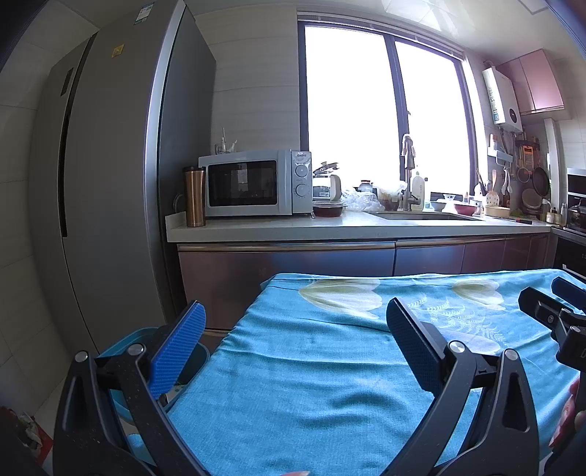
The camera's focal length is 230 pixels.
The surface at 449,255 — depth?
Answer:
70.5 centimeters
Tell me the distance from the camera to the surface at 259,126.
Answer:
111.9 centimeters
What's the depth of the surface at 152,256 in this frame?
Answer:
57.6 centimeters
